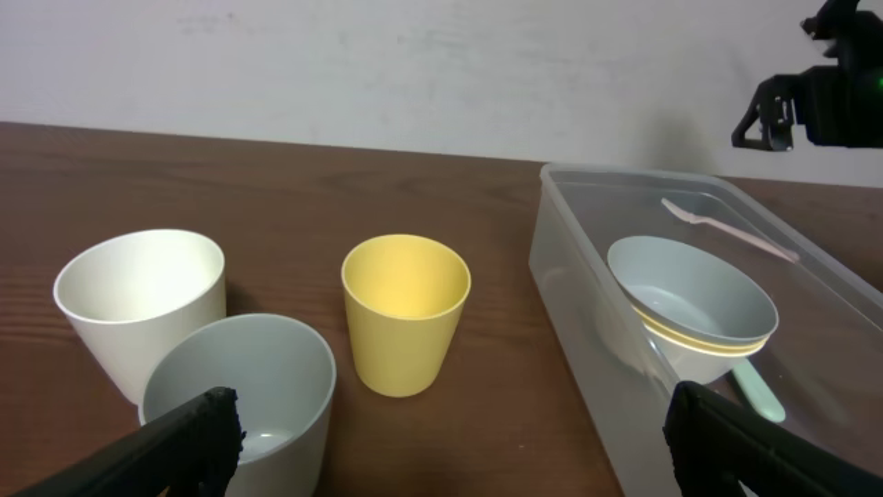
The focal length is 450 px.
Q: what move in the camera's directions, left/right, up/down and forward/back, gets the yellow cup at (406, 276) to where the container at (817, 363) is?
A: 28.6 centimetres to the right, 6.1 centimetres down, 0.8 centimetres forward
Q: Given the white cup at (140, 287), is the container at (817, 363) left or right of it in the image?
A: Right
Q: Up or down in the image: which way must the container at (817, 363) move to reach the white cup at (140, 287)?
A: Up
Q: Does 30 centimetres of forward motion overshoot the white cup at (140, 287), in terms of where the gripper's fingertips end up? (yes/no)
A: Yes
